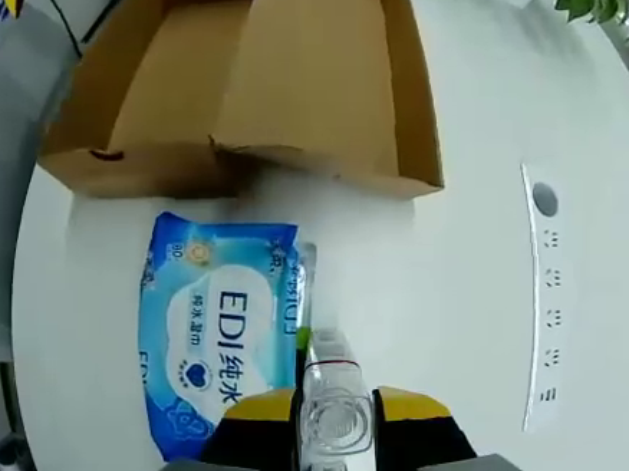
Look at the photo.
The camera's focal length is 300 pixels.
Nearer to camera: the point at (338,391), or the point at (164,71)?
point at (338,391)
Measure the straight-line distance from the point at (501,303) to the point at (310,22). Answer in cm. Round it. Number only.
31
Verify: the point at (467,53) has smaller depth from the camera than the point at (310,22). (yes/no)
no
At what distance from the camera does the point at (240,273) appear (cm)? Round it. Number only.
19
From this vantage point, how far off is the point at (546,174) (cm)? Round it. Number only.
27
